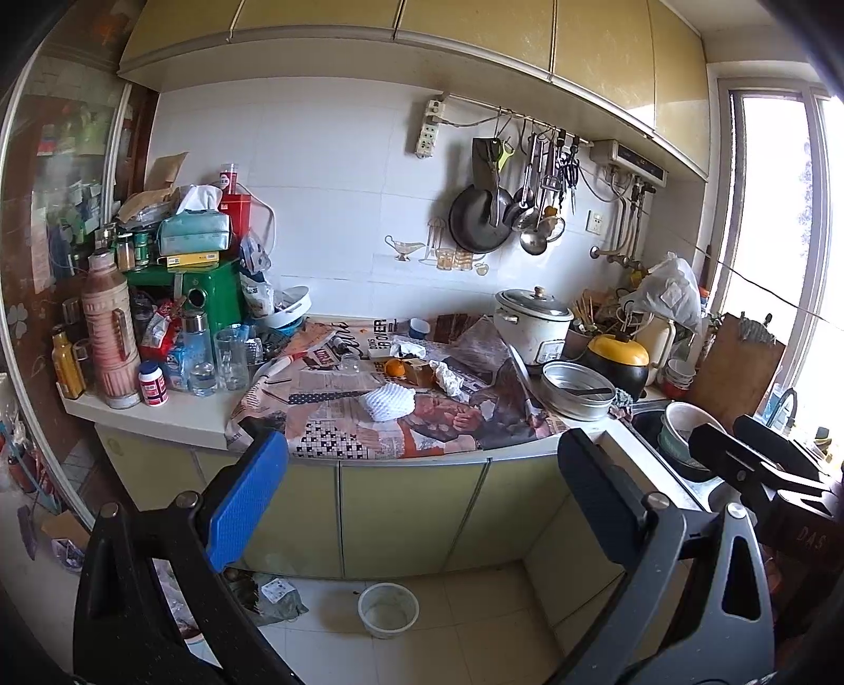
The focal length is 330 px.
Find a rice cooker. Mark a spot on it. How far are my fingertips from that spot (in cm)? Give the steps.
Where the fingertips would meet: at (422, 425), depth ≈ 13.1 cm
Rice cooker: at (533, 321), depth ≈ 86.2 cm
Forward = object depth - fingertip depth = 86.2 - 13.1 = 73.1 cm
Right of the fingertips ≈ 30.6 cm
Down from the fingertips ≈ -8.8 cm
Total distance = sqrt(forward^2 + right^2 + down^2) = sqrt(73.1^2 + 30.6^2 + (-8.8)^2) = 79.7 cm
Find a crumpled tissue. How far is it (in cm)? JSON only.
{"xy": [409, 347], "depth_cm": 86.2}
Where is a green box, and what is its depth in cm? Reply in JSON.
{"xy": [210, 294], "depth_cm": 63.8}
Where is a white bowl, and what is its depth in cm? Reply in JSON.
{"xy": [387, 608], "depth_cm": 78.7}
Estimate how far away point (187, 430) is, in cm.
50.0
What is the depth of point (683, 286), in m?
0.808
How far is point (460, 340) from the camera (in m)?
1.033
